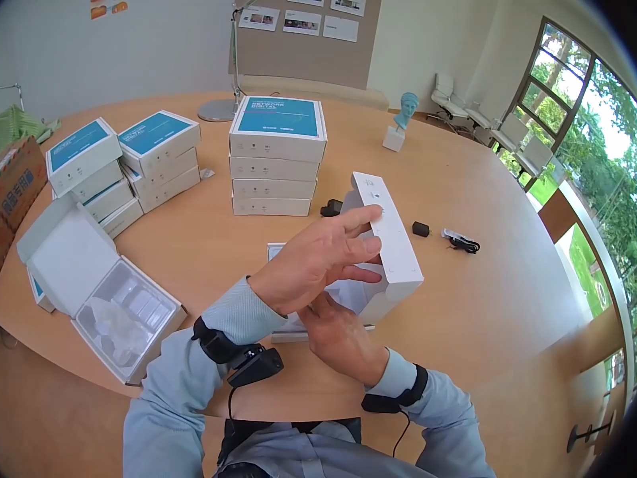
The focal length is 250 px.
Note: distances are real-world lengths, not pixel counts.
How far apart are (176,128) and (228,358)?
1.615 feet

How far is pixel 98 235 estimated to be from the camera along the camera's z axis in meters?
0.328

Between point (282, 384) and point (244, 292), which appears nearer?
point (244, 292)

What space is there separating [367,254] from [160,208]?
526mm

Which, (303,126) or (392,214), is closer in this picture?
(392,214)

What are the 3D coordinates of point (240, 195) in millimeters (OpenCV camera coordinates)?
(-163, -92, 493)

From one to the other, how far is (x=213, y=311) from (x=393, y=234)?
0.219m

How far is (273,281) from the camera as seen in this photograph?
0.216 meters

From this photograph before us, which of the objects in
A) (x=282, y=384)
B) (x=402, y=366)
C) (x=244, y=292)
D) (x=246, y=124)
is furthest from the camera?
(x=246, y=124)

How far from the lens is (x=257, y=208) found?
20.78 inches

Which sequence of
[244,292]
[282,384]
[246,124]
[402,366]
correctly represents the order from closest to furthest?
[244,292]
[402,366]
[282,384]
[246,124]

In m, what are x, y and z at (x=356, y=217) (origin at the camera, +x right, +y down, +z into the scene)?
(0.042, -0.023, 0.265)

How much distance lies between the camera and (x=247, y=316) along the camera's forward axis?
22.2cm

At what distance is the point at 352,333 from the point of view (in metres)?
0.305

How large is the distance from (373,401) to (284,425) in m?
0.296

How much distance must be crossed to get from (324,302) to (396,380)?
0.155m

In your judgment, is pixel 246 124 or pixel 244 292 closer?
pixel 244 292

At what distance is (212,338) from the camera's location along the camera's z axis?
22.2 centimetres

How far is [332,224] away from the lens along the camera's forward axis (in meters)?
0.245

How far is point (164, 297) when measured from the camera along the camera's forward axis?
1.143 feet

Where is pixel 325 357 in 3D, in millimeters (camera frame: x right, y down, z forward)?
(12, 155, 296)

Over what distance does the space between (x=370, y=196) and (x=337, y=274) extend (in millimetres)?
112

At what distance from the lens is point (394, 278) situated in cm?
24.8
